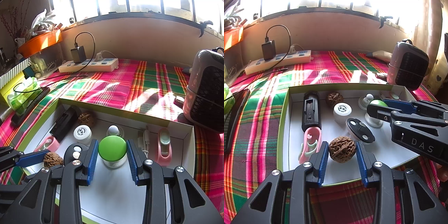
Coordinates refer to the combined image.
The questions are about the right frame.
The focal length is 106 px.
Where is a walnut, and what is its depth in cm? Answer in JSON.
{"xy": [342, 149], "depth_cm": 10.5}
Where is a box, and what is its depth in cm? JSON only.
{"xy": [284, 110], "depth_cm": 13.1}
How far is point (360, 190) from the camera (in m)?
0.106
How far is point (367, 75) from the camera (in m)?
0.286
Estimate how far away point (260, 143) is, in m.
0.121
